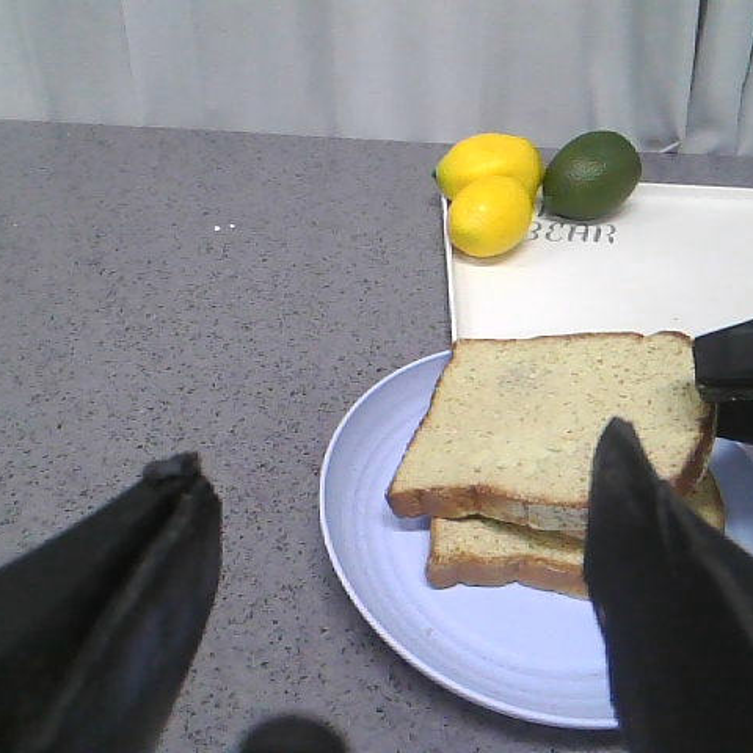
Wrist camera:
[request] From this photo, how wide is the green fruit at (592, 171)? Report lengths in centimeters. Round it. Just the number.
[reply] 8
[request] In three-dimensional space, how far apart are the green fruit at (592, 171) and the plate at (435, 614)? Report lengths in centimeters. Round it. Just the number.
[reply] 38
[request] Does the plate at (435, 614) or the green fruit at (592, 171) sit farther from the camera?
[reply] green fruit
